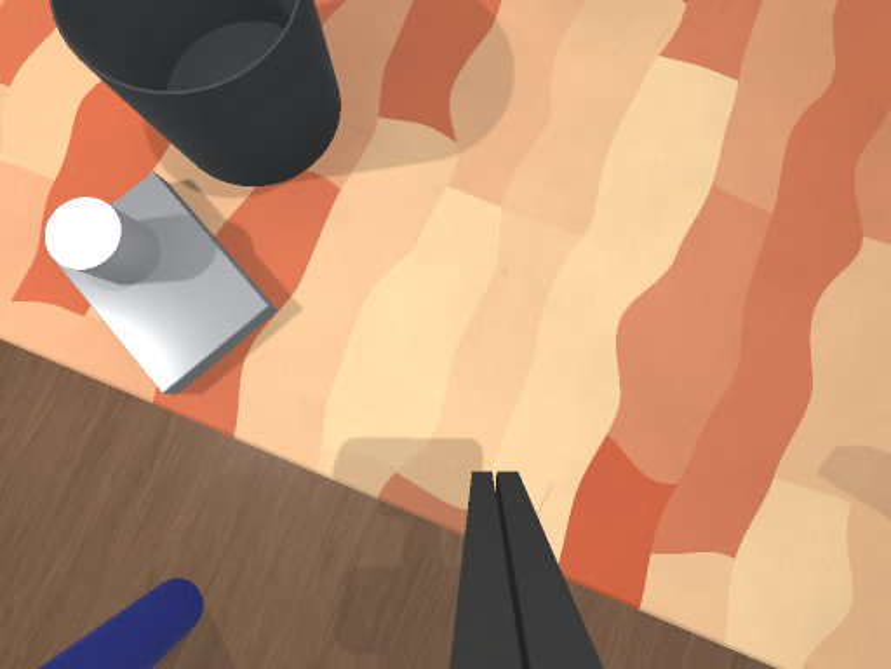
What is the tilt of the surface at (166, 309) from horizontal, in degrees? 0
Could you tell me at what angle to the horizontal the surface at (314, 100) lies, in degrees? 89
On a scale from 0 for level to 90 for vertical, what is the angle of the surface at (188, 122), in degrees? 89
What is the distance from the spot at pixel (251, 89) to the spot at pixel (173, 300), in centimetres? 9.8
